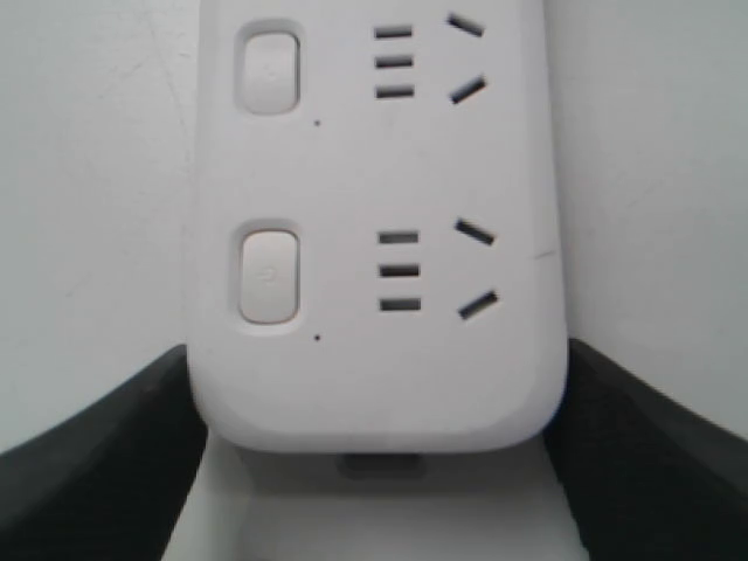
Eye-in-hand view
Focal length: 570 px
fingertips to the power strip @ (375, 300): 0.03 m
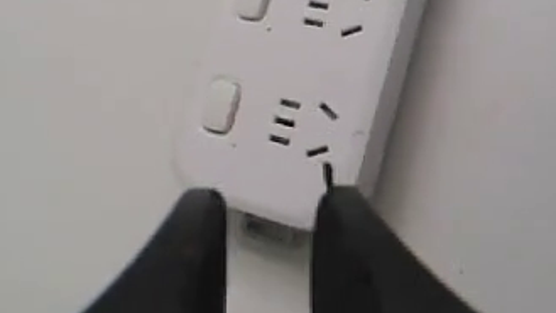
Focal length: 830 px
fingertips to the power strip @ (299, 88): 0.16 m
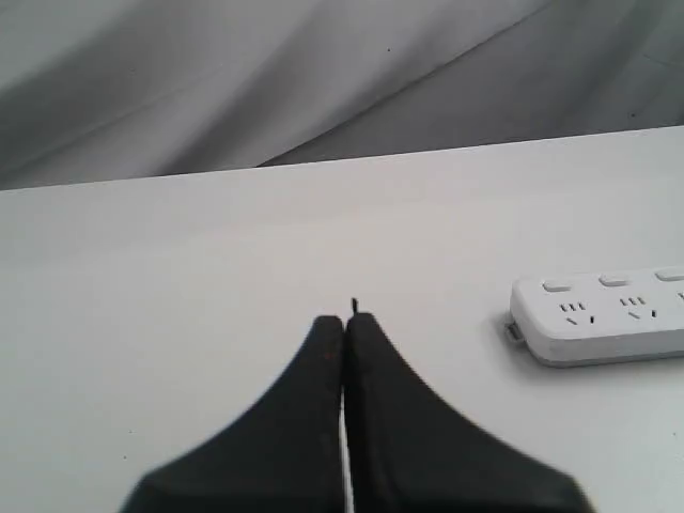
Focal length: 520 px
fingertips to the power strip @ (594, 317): 0.27 m
